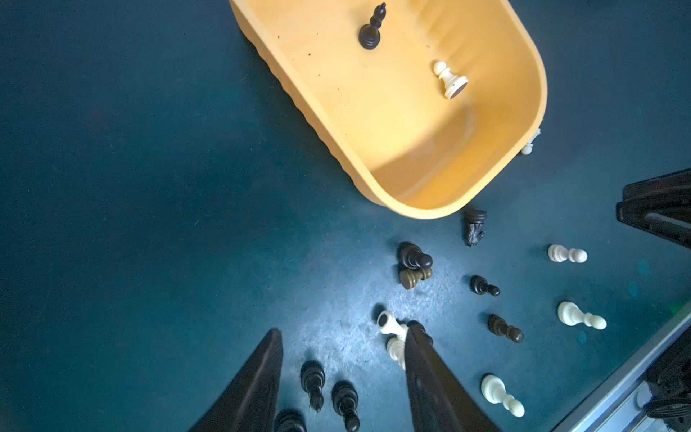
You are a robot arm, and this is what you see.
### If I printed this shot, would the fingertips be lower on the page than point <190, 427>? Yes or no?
No.

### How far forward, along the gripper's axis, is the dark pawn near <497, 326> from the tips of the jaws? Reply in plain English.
Measured along the approach axis, the fingertips are short of the dark pawn near <497, 326> by 0.090 meters.

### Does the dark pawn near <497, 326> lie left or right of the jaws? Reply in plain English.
With the gripper as reference, the dark pawn near <497, 326> sits to the right.

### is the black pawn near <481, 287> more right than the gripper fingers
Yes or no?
Yes.

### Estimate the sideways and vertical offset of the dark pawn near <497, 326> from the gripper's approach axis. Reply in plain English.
Aligning the claw with the dark pawn near <497, 326> in the gripper's frame takes 0.142 meters right and 0.101 meters down.

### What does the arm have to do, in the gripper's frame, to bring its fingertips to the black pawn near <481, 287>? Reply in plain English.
The TCP reaches the black pawn near <481, 287> after a tool-frame translation of 0.126 meters right, 0.070 meters down and 0.105 meters forward.

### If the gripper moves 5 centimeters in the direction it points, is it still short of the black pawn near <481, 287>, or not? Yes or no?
Yes.

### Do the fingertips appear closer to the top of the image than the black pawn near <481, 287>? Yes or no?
No.

